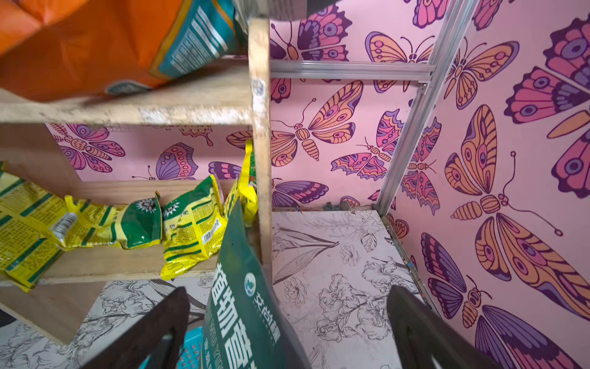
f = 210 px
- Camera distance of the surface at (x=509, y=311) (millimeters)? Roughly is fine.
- roughly 354mm
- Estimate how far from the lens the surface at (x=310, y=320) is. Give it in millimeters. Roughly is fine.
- roughly 439mm
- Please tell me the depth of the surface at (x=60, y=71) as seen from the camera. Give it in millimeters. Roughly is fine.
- roughly 117mm
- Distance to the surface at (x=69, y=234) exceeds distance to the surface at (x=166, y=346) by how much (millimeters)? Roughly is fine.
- roughly 184mm
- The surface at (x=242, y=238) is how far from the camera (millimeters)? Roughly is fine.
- roughly 224mm
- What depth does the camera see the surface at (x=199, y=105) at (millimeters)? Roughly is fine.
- roughly 166mm
